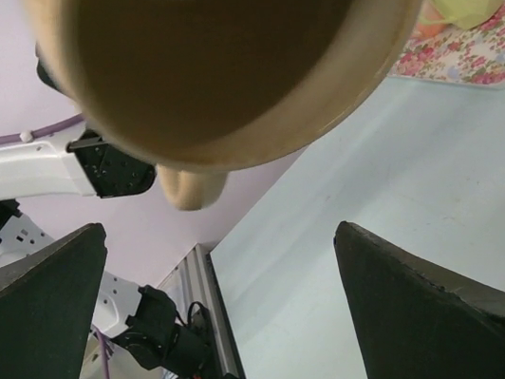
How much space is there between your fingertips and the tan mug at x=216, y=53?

6.4 cm

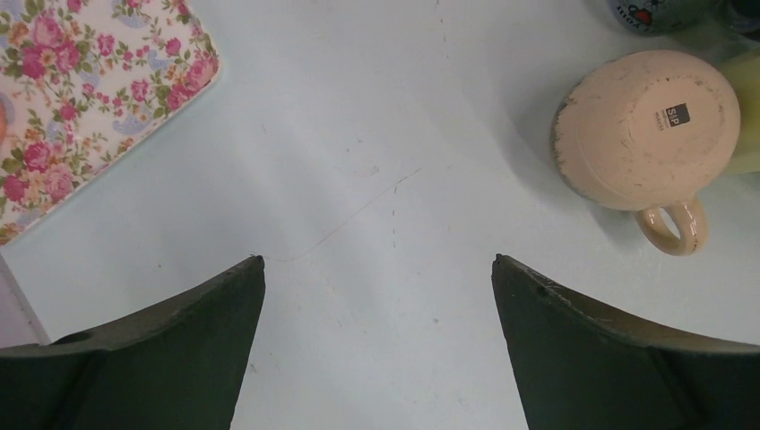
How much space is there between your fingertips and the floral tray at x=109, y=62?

35.4 cm

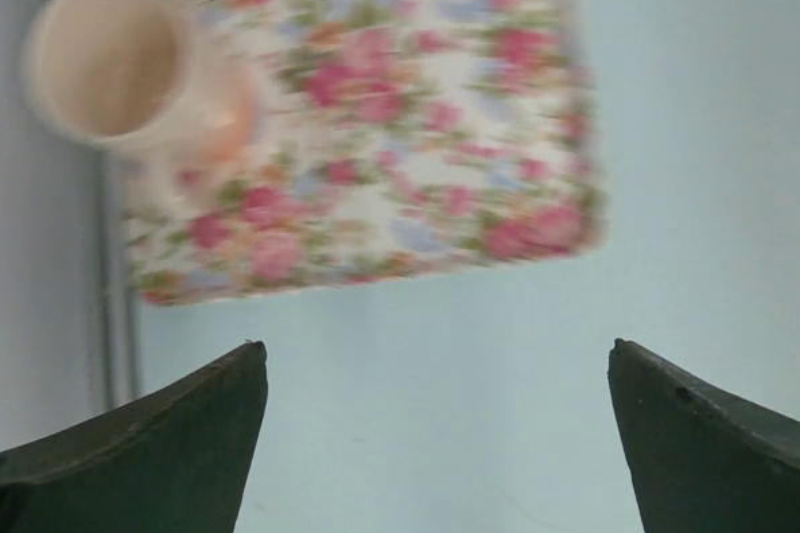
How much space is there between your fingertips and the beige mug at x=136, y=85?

25.4 cm

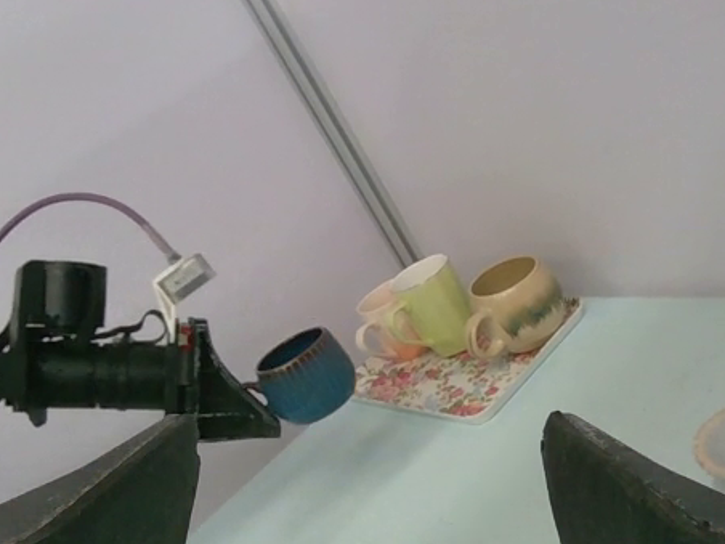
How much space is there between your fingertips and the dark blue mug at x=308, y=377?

44.3 cm

